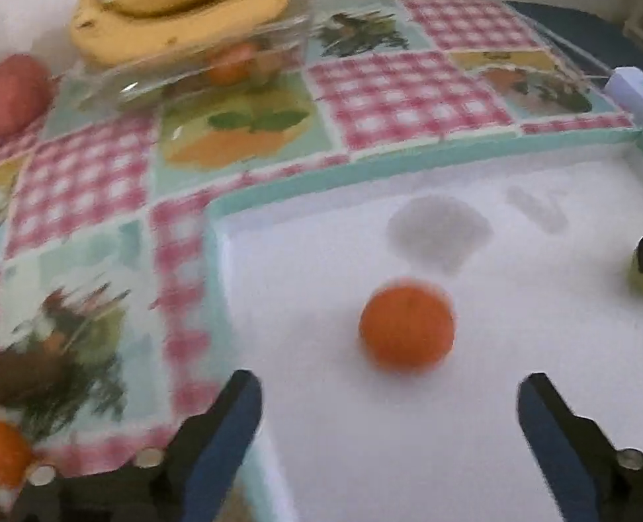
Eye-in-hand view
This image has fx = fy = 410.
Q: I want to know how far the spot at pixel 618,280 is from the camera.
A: 0.184 m
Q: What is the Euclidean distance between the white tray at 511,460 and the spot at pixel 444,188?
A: 0.147 m
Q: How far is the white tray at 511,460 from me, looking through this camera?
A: 0.145 m
